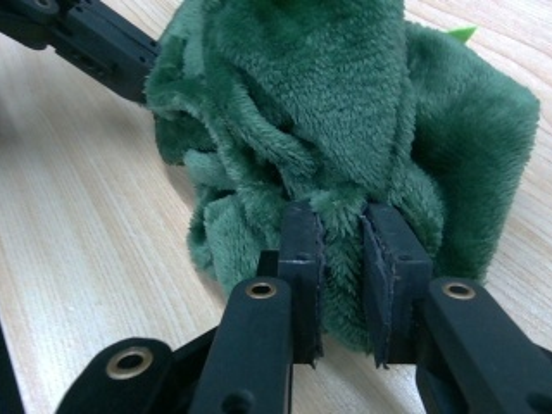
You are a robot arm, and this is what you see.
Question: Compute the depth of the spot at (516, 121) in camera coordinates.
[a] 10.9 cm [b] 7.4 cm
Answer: [a]

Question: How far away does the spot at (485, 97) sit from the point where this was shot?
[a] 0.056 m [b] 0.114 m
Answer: [b]

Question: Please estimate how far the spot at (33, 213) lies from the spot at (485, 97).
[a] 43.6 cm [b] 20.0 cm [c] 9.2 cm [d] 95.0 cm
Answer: [b]

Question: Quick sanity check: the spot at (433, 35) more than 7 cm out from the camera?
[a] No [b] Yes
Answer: [b]

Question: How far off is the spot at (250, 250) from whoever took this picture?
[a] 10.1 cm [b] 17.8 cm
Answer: [a]

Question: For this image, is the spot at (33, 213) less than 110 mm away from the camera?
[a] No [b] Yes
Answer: [a]

